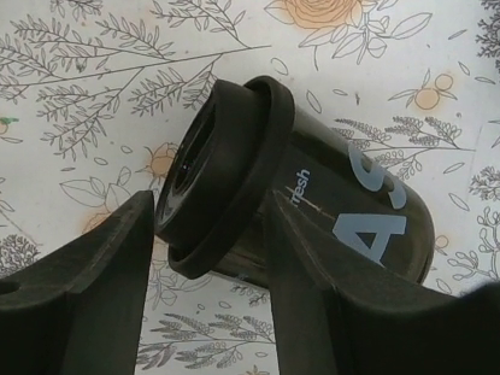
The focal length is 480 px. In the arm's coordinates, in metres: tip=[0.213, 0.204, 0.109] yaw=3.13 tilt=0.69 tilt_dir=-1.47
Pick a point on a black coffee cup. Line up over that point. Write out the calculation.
Black coffee cup: pixel (251, 144)
Spot straight below the gripper: (212, 190)
Offset right in the image: about 0.013 m
Offset up in the image: about 0.015 m
Image right, in the arm's axes = (cos(yaw), sin(yaw)) = (cos(3.13), sin(3.13)) = (-1.000, 0.012)
Image up, in the arm's axes = (-sin(yaw), cos(yaw)) = (-0.012, -1.000)
Move = offset right * image right + offset up * image up = 0.013 * (-1.000, 0.012) + 0.015 * (-0.012, -1.000) = (-0.013, -0.015) m
Goal = tip + move = (0.213, 0.204) + (-0.013, -0.015) = (0.200, 0.189) m
Distance to move = sqrt((-0.013)^2 + (-0.015)^2) = 0.01985 m
Lined up before moving (within 0.02 m)? 0.01985 < 0.02, so yes
